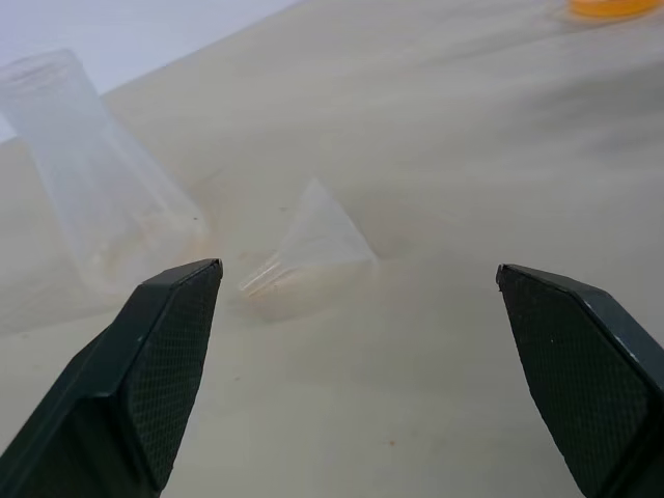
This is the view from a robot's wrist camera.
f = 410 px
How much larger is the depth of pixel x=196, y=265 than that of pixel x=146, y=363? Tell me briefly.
It's 0.034 meters deeper.
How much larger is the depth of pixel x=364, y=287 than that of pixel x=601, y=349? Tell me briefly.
It's 0.151 meters deeper.
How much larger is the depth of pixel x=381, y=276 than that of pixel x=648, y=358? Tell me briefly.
It's 0.159 meters deeper.
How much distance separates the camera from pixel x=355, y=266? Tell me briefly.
0.229 meters.
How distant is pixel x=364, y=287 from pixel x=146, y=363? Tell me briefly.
The distance is about 0.161 meters.
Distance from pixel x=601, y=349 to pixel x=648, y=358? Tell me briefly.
0.006 meters
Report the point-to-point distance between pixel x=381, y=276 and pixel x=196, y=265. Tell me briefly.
It comes to 0.137 meters.
